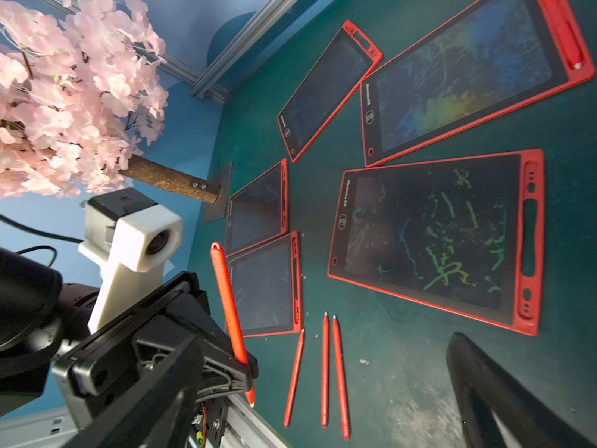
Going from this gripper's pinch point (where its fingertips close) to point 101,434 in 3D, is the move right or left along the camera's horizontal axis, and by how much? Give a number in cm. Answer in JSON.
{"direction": "left", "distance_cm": 5.7}

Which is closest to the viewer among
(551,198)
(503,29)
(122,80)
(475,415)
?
(475,415)

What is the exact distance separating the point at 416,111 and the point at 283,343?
0.36 meters

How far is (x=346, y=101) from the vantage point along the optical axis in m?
0.40

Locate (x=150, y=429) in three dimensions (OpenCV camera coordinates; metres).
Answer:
(-0.041, 0.053, 0.078)

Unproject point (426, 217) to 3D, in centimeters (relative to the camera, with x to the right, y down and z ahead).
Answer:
(14.1, -0.7, 26.2)

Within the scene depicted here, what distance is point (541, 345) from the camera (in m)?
0.18

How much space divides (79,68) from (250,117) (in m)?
0.34

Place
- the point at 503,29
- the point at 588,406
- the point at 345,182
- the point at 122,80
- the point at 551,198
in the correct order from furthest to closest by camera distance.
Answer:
the point at 122,80 → the point at 345,182 → the point at 503,29 → the point at 551,198 → the point at 588,406

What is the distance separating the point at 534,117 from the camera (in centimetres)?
20.5

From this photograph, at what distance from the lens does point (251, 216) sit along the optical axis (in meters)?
0.55

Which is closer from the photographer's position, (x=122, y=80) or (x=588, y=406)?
(x=588, y=406)

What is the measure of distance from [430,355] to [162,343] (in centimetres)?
22.9

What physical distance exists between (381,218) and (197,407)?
47.8 cm

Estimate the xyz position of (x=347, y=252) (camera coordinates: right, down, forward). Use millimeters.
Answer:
(68, 35, 336)

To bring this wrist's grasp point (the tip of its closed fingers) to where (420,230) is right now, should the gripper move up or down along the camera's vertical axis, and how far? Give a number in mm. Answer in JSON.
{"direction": "up", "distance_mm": 40}

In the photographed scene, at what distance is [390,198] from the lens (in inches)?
11.85

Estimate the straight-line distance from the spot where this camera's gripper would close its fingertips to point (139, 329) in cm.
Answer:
14.6

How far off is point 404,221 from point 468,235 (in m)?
0.07

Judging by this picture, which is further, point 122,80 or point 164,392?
point 122,80

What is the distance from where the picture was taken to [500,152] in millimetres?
220

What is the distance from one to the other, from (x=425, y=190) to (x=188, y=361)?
0.26 meters

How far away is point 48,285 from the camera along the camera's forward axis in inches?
8.18

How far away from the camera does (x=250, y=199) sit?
567mm

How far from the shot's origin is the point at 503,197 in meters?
0.21

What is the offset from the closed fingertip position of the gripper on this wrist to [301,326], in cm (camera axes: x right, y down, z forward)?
(-0.2, 9.2, 27.8)

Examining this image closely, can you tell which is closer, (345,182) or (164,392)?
(164,392)
